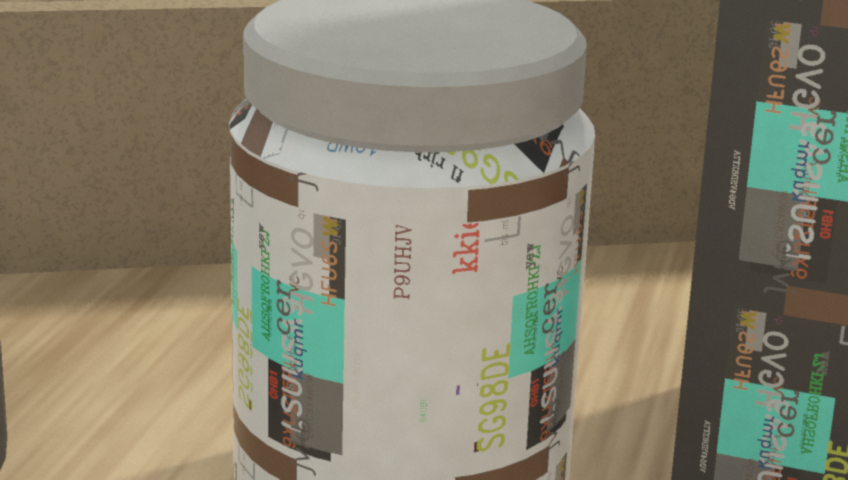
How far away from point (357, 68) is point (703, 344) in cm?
10.2

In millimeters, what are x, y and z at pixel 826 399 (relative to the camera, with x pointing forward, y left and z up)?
(350, -83, -33)

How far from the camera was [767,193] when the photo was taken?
1.111ft

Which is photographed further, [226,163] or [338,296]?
[226,163]

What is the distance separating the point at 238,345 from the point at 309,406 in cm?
2.4

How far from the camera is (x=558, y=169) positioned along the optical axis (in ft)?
1.04

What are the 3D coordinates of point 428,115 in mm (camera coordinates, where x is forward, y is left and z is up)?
(302, -1, 22)

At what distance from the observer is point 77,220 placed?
47.1 cm

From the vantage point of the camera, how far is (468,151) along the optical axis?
0.31m

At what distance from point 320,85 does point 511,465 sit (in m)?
0.09

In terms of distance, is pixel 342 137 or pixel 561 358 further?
pixel 561 358

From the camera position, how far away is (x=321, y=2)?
34.2cm

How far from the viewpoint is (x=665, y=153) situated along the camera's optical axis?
0.50 meters

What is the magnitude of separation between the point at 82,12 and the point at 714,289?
0.19 metres

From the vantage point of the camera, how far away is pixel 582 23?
0.48 meters

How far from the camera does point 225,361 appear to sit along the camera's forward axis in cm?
42.8

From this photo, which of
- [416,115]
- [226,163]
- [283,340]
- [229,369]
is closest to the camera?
[416,115]
